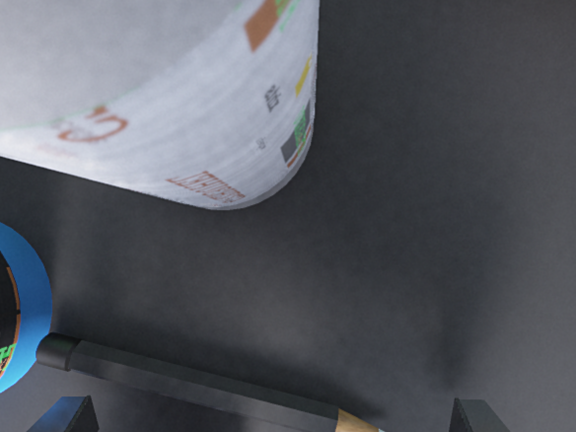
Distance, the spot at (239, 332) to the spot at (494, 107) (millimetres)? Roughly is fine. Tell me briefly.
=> ~104 millimetres
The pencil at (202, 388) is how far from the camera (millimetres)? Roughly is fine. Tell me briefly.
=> About 125 millimetres from the camera.
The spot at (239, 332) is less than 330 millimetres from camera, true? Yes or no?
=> yes
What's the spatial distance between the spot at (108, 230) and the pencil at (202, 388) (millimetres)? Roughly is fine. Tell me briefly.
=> 56 millimetres or so.
